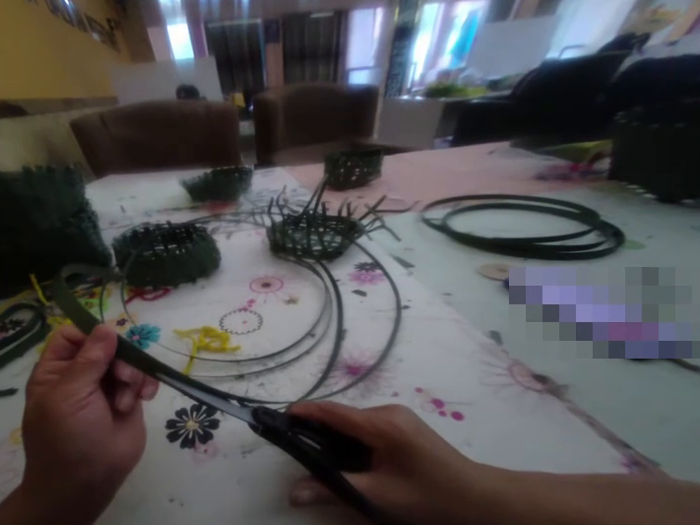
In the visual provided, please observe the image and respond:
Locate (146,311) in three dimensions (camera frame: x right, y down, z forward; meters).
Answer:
(-0.287, 0.090, 0.375)

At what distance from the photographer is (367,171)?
2.850 feet

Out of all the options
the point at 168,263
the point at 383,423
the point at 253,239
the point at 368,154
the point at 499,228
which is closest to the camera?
the point at 383,423

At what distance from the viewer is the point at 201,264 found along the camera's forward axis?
43.7 centimetres

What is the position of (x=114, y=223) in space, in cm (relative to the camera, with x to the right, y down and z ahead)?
(-57.6, -13.7, 64.8)

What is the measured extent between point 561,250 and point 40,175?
2.585ft

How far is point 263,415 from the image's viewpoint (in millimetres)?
187

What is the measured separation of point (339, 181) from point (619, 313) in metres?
0.642

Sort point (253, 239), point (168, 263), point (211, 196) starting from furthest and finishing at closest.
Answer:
point (211, 196), point (253, 239), point (168, 263)

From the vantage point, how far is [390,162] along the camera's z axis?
1.148m

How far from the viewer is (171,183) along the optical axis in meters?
0.912

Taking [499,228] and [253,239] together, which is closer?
[253,239]

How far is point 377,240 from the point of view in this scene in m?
0.604

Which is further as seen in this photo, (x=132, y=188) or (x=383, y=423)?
(x=132, y=188)

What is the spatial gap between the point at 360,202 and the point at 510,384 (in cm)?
61.1

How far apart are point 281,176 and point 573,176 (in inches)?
29.46

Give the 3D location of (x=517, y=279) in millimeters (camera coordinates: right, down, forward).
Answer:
(215, 33, 504)

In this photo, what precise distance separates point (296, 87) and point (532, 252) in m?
1.514

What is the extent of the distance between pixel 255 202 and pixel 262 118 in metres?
1.024

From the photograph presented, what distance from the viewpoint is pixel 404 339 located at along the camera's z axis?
372 millimetres

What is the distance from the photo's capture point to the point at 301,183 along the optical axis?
94.2 cm

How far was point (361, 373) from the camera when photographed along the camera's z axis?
0.319m

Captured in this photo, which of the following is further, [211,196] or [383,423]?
[211,196]
